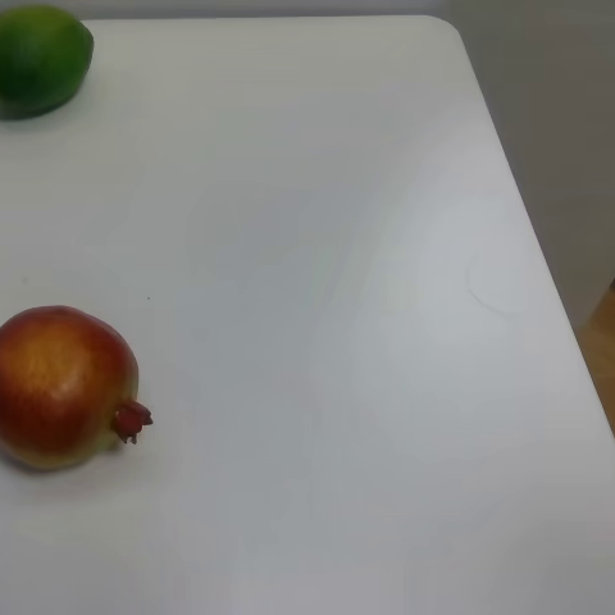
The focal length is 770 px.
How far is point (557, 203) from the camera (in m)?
0.87
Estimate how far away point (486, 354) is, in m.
0.41
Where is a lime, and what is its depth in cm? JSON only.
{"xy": [31, 58], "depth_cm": 50.2}
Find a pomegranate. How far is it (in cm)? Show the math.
Pixel: (57, 386)
Opposite edges: (22, 313), (89, 457)
Apparent size = √((89 - 22)² + (457 - 313)²) = 159 px
Physical size ≈ 7.4 cm
Depth = focal length × physical size / apparent size = 770 × 7.4 / 159 = 35.8 cm
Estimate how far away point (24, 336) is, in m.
0.35
